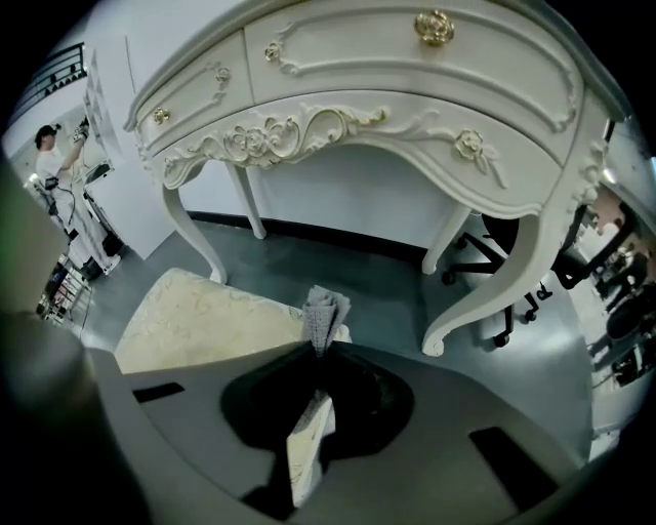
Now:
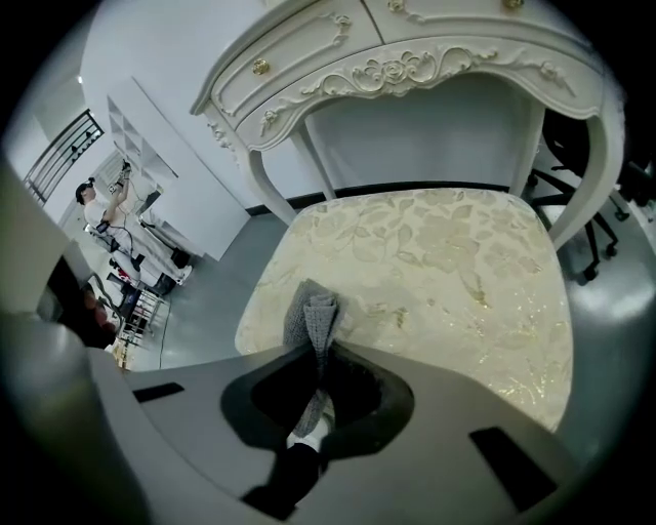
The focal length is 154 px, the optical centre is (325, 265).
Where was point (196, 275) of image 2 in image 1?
[123, 268]
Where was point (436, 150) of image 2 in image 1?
[359, 204]
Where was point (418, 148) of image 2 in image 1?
[343, 198]
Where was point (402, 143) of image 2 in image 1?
[328, 190]
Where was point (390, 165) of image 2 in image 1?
[315, 208]
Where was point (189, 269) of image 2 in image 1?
[117, 259]
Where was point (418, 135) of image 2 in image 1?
[344, 187]
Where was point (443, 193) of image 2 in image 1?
[237, 306]
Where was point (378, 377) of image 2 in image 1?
on the gripper
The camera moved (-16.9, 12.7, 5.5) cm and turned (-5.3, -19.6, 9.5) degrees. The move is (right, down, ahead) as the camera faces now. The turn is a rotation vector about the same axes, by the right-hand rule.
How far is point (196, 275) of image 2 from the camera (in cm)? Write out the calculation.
In image 1: (123, 268)
Lens distortion: too large to triangulate
Estimated depth ≈ 147.5 cm
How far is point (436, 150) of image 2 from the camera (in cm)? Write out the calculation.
In image 1: (359, 204)
Lens distortion: too large to triangulate
Estimated depth ≈ 48.6 cm
